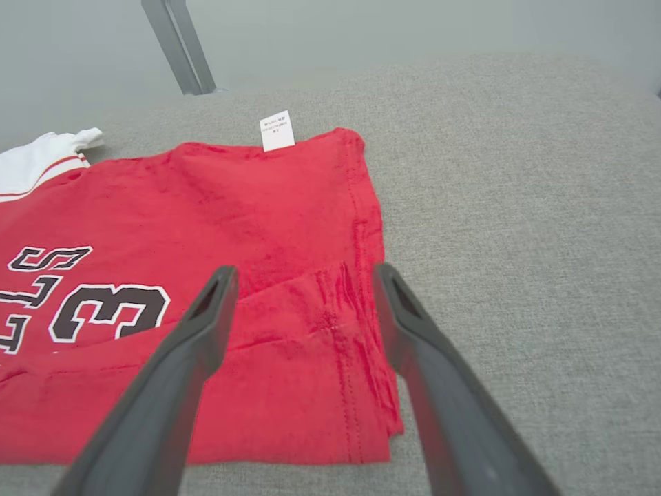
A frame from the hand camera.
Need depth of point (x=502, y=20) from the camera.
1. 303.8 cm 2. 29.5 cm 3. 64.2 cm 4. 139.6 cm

3

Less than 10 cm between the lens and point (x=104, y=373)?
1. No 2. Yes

1

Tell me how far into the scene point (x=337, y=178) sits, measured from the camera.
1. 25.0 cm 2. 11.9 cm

1

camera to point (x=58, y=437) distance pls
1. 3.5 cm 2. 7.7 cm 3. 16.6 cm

3

